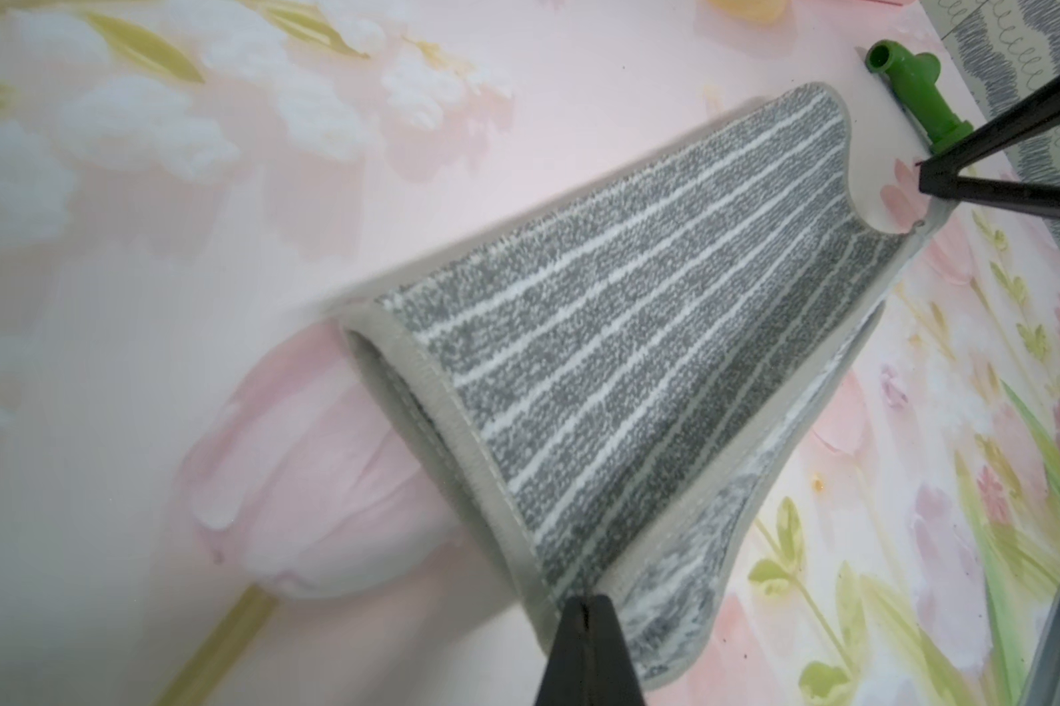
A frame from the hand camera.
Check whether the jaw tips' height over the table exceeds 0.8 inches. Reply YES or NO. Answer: YES
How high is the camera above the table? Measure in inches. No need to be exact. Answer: 5 inches
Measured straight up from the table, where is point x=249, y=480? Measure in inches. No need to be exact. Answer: 0 inches
